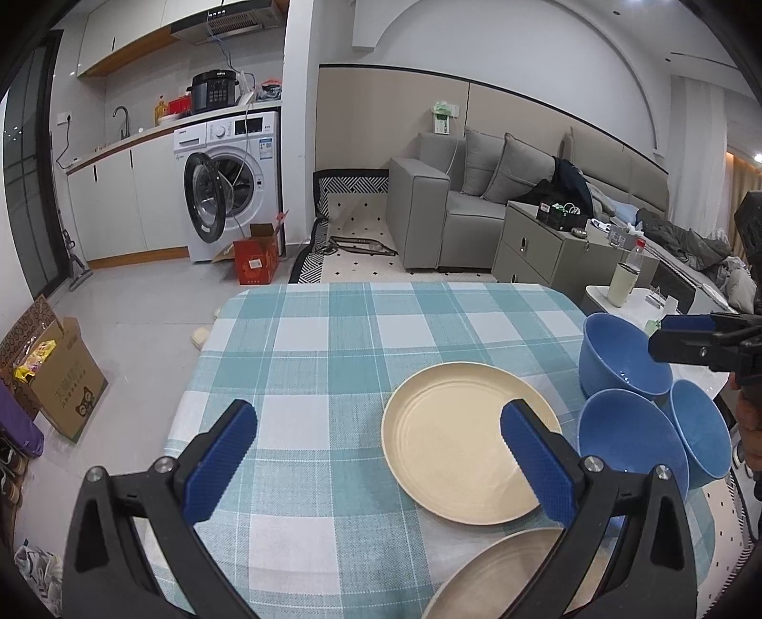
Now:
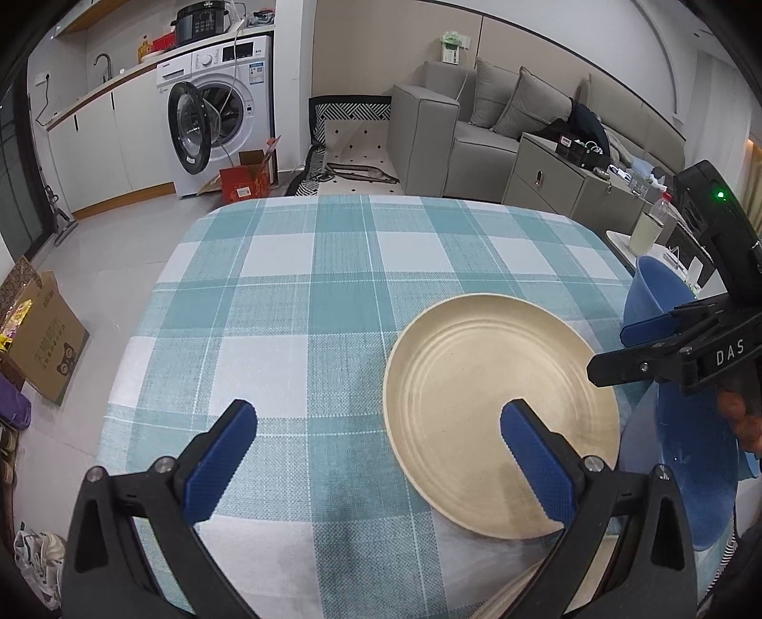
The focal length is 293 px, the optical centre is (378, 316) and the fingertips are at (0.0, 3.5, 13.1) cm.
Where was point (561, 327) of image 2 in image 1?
[519, 383]
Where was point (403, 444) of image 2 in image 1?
[397, 465]
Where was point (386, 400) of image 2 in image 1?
[383, 436]
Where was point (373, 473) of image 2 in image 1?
[375, 485]
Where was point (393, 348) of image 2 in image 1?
[388, 402]
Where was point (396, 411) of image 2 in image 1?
[390, 444]
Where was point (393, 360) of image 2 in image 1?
[388, 409]
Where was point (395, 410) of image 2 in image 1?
[390, 443]
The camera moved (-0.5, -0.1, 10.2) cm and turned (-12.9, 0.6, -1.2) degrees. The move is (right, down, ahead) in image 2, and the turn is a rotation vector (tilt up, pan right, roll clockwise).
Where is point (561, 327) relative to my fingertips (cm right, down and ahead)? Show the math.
Match in image 1: (519, 383)
Lens distortion: too large to triangulate
Depth by eye ≈ 23.1 cm
Right of the camera ≈ 16.8 cm
Down from the camera ≈ 1.0 cm
From the fingertips = (right, down, depth) − fingertips = (16.8, 1.0, 23.1) − (0.0, 3.5, 13.1) = (16.8, -2.5, 10.0) cm
Is that point where the fingertips would close? no
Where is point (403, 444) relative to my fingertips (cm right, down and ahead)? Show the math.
Match in image 1: (397, 465)
Lens distortion: too large to triangulate
Depth by eye ≈ 16.6 cm
Right of the camera ≈ 1.5 cm
Down from the camera ≈ 7.8 cm
From the fingertips = (right, down, depth) − fingertips = (1.5, 7.8, 16.6) − (0.0, 3.5, 13.1) = (1.5, 4.3, 3.5) cm
Is that point where the fingertips would close? no
